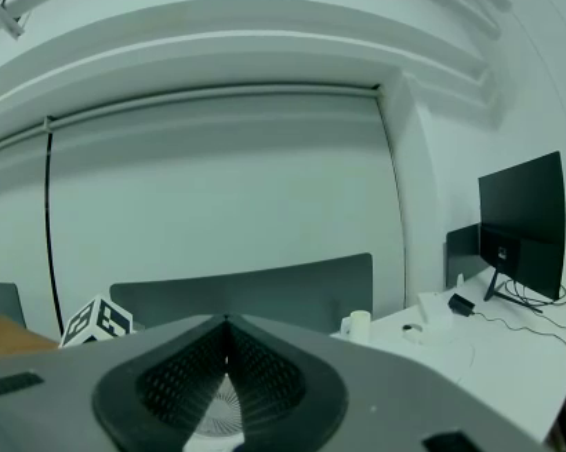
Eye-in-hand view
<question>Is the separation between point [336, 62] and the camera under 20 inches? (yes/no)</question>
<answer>no</answer>
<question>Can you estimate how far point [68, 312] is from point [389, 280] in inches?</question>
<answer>60.9 inches</answer>
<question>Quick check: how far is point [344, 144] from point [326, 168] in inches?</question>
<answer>6.6 inches</answer>
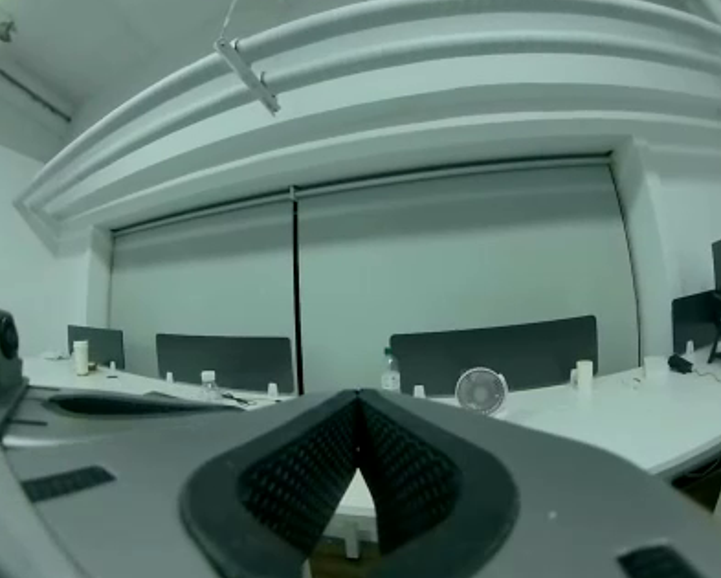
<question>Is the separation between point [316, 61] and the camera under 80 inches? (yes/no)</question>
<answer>yes</answer>
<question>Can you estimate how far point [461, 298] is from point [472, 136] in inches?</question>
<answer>29.0 inches</answer>
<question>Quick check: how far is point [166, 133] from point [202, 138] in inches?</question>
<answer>9.0 inches</answer>
